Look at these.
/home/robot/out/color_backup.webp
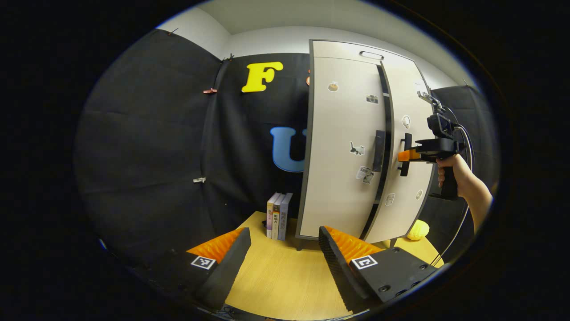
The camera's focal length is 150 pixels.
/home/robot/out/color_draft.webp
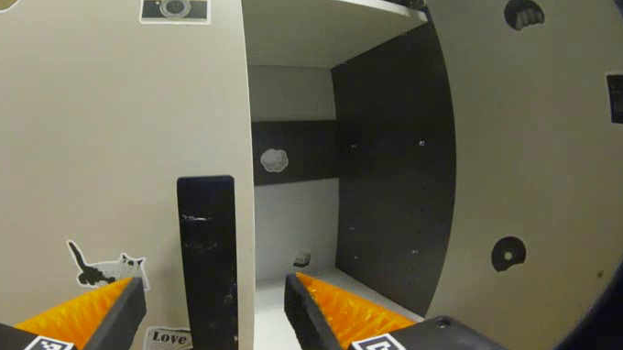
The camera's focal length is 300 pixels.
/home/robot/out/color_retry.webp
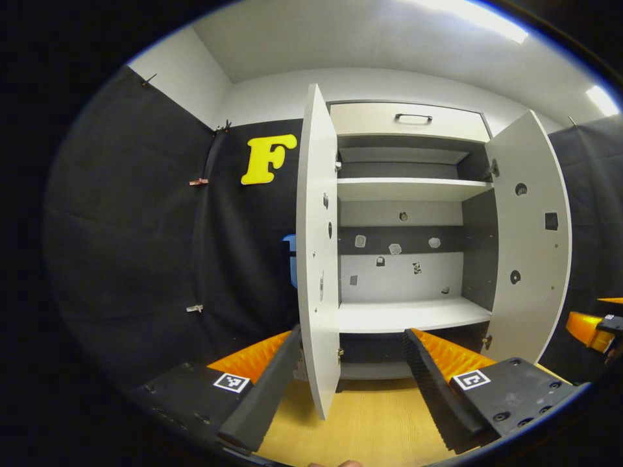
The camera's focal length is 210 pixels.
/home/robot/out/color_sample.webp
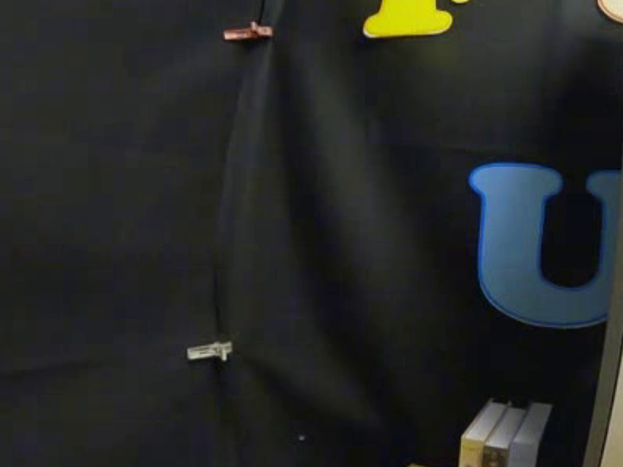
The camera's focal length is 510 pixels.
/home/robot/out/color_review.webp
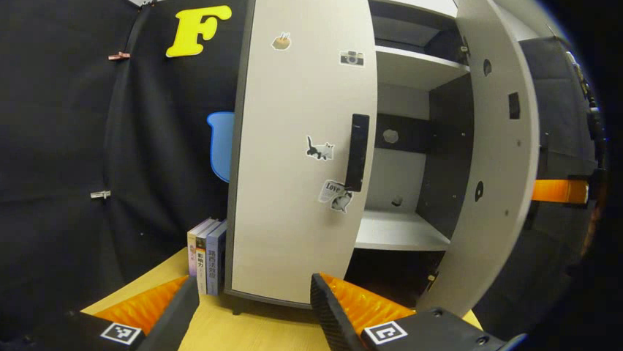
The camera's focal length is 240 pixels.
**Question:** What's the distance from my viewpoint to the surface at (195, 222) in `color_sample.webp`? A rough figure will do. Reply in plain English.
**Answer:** The estimated depth of the surface at (195, 222) in `color_sample.webp` from the camera is 36 inches.

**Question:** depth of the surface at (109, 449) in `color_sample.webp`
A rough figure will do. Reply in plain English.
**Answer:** The surface at (109, 449) in `color_sample.webp` lies at roughly 29 inches from the camera.

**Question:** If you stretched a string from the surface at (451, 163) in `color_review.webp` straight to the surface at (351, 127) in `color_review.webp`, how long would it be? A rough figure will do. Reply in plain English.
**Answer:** The vector from the surface at (451, 163) in `color_review.webp` to the surface at (351, 127) in `color_review.webp` has a length of 14 inches.

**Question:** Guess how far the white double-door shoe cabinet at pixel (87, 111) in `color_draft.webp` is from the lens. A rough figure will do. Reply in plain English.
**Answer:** As far as I can tell, the white double-door shoe cabinet at pixel (87, 111) in `color_draft.webp` is 5 inches from the camera.

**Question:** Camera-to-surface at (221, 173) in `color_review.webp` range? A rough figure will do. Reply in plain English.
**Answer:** From the lens, the surface at (221, 173) in `color_review.webp` is about 33 inches away.

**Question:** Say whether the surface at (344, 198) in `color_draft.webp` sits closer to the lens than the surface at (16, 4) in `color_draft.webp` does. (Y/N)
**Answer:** N

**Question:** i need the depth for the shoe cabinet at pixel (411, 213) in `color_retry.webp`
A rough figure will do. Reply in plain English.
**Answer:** As far as I can tell, the shoe cabinet at pixel (411, 213) in `color_retry.webp` is 29 inches from the camera.

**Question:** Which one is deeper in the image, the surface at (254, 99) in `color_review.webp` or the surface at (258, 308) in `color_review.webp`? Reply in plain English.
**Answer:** Of the two, the surface at (258, 308) in `color_review.webp` and the surface at (254, 99) in `color_review.webp`, the farther is the surface at (258, 308) in `color_review.webp`.

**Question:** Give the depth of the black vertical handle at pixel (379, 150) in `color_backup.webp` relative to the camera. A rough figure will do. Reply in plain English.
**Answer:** As far as I can tell, the black vertical handle at pixel (379, 150) in `color_backup.webp` is 14 inches from the camera.

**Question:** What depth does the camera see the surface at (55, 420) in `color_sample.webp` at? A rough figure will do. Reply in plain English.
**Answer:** The depth of the surface at (55, 420) in `color_sample.webp` is 27 inches.

